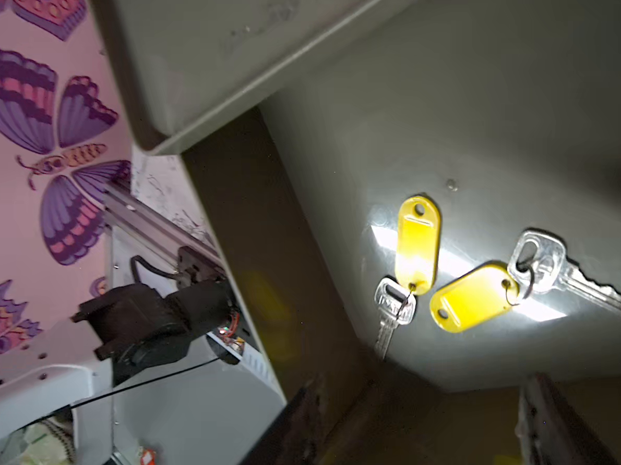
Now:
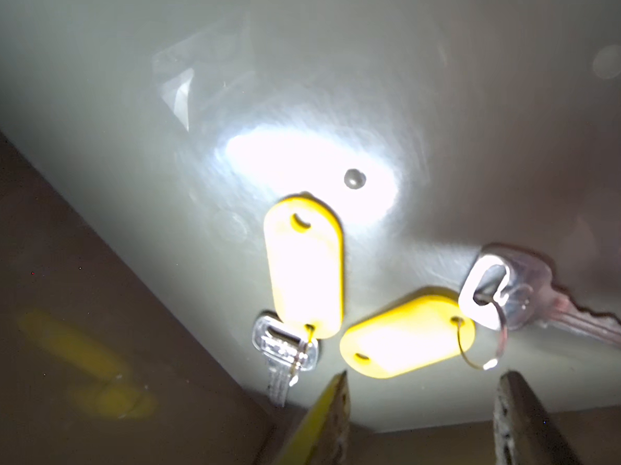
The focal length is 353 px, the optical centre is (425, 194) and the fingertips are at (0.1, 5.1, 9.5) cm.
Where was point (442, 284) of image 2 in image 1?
[497, 258]
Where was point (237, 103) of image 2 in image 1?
[394, 142]
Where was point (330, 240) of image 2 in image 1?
[433, 224]
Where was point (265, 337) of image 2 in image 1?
[383, 296]
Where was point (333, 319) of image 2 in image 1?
[427, 280]
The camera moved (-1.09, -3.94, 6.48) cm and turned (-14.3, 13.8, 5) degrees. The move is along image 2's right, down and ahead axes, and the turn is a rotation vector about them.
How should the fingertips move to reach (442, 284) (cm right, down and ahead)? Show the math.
Same point in image 1: (497, 258)
Lens distortion: small
Without the rotation = (497, 258) rotated by (14.3, -13.8, -5) degrees = (412, 166)
Parallax in y = 166 - 284 = -118 px
Pixels from centre = 166 - 194 = -28 px
Depth = (focal length · move down - pixels from centre · move ahead) / parallax = (353 · (-3.94) - (-28) · 6.48) / (-118) = (-1390.82 - (-181.44)) / (-118) = -1209.38 / (-118) = 10.2 cm
Right of the camera = (x - centre x) · depth / focal length = (442 - 425) · 10.2 / 353 = 0.5 cm
Down from the camera = (y - centre y) · depth / focal length = (284 - 194) · 10.2 / 353 = 2.6 cm
Offset = (right, down, depth) - fingertips = (0.5, 2.6, 10.2) - (0.1, 5.1, 9.5) = (0.4, -2.5, 0.7) cm
Would the fingertips close on that exact spot? no
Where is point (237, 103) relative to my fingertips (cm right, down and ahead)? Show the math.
Same point in image 1: (394, 142)
Lens distortion: small
Without the rotation = (394, 142) rotated by (14.3, -13.8, -5) degrees = (289, 48)
Parallax in y = 48 - 103 = -55 px
Pixels from centre = 48 - 194 = -146 px
Depth = (focal length · move down - pixels from centre · move ahead) / parallax = (353 · (-3.94) - (-146) · 6.48) / (-55) = (-1390.82 - (-946.08)) / (-55) = -444.74 / (-55) = 8.1 cm
Right of the camera ≈ -4.3 cm
Down from the camera ≈ -1.9 cm
Offset = (right, down, depth) - fingertips = (-4.3, -1.9, 8.1) - (0.1, 5.1, 9.5) = (-4.4, -7.0, -1.4) cm
Would the fingertips close on that exact spot? no
